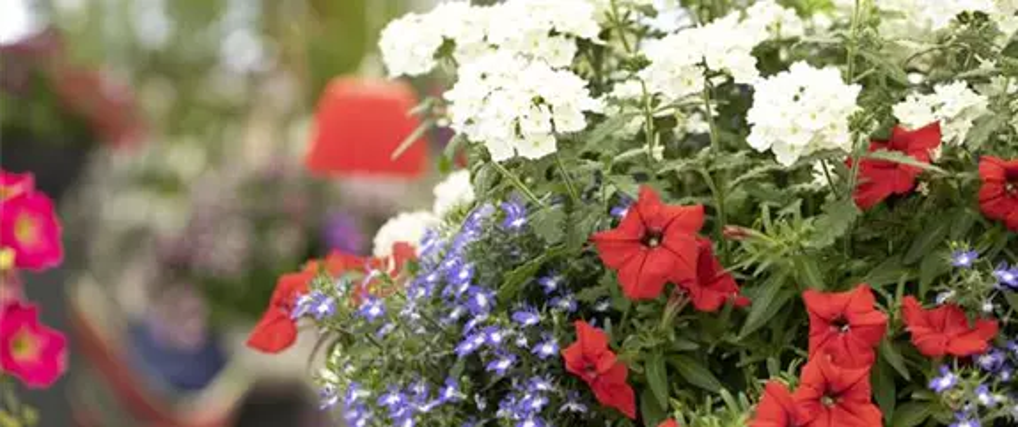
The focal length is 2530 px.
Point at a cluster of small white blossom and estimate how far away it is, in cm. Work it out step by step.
Pixel: (516, 105)
Edges: (446, 98), (598, 108)
Size in the image = √((598 - 446)² + (108 - 98)²) = 152 px
Physical size ≈ 6.8 cm
Depth = focal length · physical size / size in the image = 2530 · 6.8 / 152 = 113.2 cm
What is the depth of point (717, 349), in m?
1.158
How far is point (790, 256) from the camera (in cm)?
111.3
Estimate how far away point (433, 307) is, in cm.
119.7
